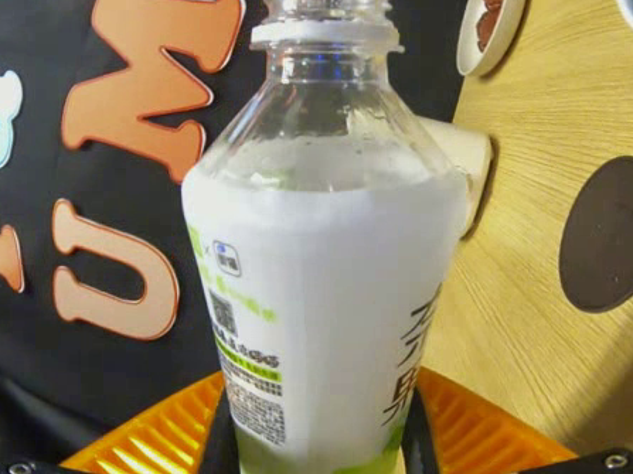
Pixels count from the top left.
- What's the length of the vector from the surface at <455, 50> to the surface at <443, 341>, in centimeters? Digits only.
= 54.0
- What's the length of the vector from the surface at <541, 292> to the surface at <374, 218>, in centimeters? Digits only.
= 22.6
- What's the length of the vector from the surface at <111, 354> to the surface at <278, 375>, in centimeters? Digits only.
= 99.3
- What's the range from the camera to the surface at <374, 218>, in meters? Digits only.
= 0.076
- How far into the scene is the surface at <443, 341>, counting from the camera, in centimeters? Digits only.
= 40.5
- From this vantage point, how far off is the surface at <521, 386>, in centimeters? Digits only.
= 24.0
